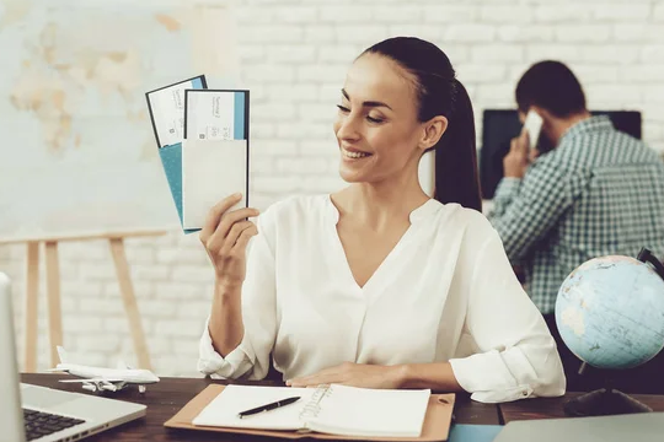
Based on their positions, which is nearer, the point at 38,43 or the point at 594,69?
the point at 38,43

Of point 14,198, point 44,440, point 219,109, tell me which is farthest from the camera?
point 14,198

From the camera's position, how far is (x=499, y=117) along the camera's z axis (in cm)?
324

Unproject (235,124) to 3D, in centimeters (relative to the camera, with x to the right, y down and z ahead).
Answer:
(-15, -15, 129)

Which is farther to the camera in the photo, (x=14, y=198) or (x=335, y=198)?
(x=14, y=198)

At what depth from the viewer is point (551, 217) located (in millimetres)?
2529

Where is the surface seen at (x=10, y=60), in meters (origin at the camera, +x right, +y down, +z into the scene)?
(-0.94, -0.47, 2.45)

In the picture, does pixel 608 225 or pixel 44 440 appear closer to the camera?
pixel 44 440

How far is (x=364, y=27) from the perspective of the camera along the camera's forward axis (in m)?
3.38

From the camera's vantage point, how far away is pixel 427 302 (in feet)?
5.03

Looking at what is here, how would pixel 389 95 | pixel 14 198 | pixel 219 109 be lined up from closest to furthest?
pixel 219 109 < pixel 389 95 < pixel 14 198

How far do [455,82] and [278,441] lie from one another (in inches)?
33.1

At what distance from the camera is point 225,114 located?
1.28 meters

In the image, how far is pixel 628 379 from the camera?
9.37 ft

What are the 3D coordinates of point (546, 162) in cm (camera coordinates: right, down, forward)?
(65, -18, 255)

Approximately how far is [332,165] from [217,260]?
6.81 ft

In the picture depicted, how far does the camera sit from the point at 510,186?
9.76 ft

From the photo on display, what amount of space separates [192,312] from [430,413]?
8.14ft

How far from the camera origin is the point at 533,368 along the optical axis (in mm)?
1344

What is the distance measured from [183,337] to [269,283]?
2.05 m

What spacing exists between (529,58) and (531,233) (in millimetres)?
987

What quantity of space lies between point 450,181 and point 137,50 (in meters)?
1.32

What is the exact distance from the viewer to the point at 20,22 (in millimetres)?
2462
